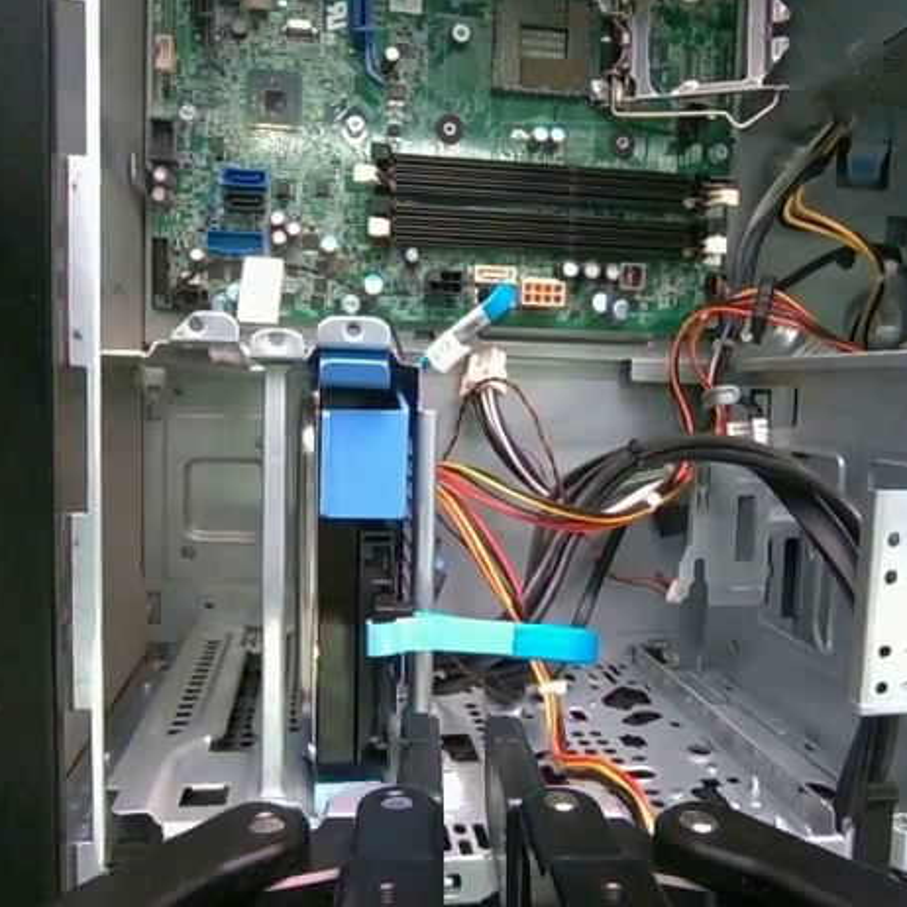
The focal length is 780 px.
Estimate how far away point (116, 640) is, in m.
0.27
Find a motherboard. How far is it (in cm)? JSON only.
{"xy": [391, 142], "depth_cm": 32.2}
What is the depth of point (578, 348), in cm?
35.1
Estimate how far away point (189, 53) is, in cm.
31.0
